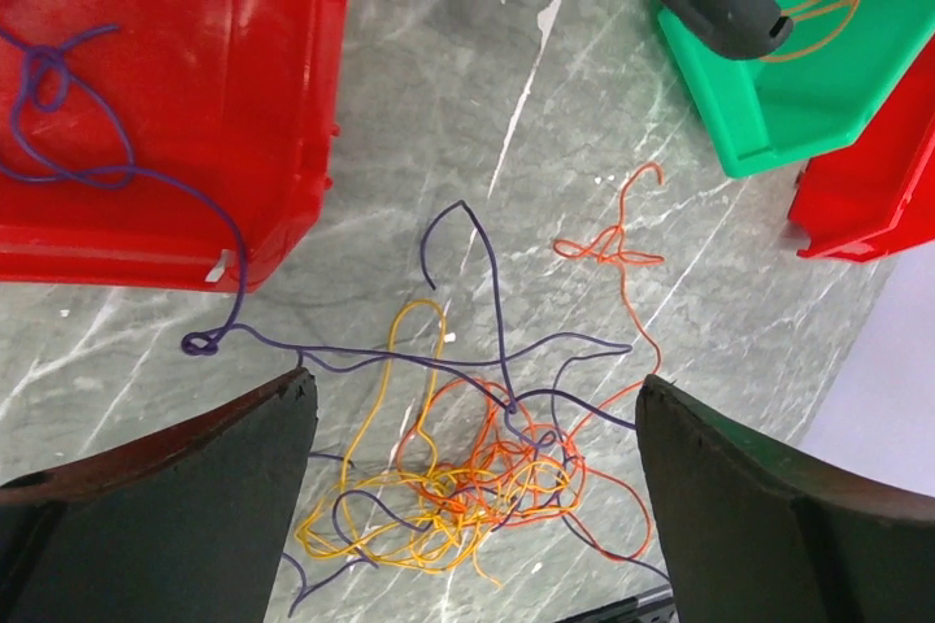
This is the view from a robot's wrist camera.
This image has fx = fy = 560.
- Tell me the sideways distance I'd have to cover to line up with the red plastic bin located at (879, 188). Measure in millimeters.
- 279 millimeters to the right.
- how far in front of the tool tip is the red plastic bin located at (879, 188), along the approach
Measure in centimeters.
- 24.6 centimeters.
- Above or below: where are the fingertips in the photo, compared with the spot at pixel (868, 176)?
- Below.
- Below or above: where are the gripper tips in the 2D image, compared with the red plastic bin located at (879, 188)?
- Below.
